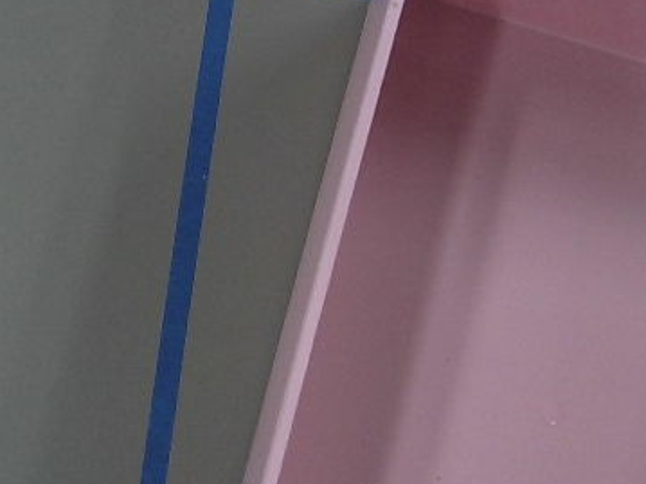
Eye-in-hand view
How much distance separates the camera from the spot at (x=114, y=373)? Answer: 328 mm.
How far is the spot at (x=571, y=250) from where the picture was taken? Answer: 359 mm.
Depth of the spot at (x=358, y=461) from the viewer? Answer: 342 mm.
